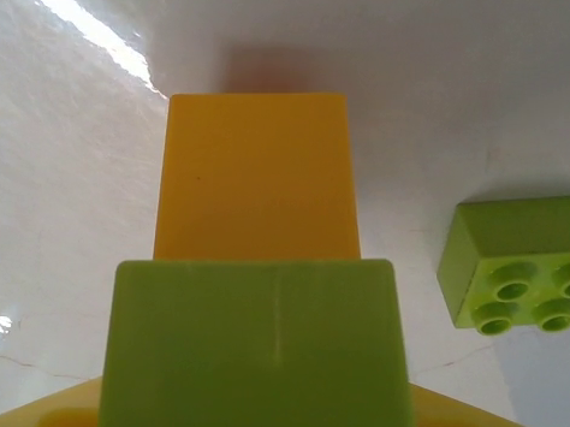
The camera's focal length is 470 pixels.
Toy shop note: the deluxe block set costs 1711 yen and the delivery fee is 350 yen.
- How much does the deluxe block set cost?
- 1711 yen
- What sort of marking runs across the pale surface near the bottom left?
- A thin, brownish, crack-like line runs across it.
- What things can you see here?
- Two green blocks, an orange-yellow block and parts of yellow gripper fingers over a pale, shiny surface.
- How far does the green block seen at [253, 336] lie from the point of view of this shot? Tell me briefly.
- Roughly 56 millimetres.
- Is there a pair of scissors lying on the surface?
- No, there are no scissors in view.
